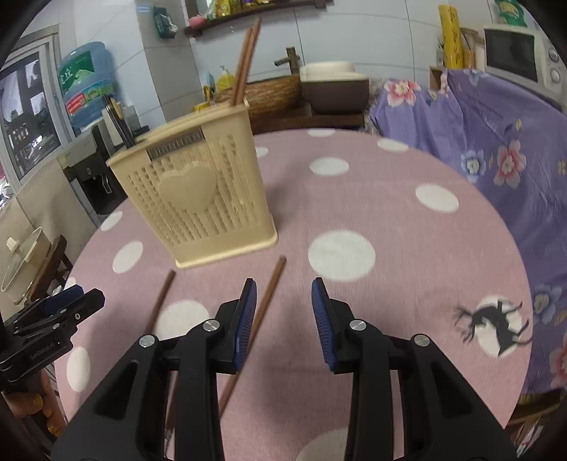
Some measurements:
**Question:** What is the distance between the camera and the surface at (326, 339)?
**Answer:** Looks like 0.079 metres.

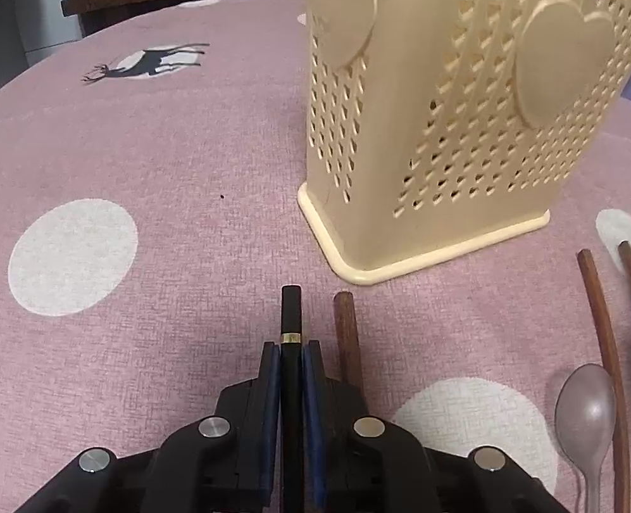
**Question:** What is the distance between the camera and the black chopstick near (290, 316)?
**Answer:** Looks like 0.134 metres.

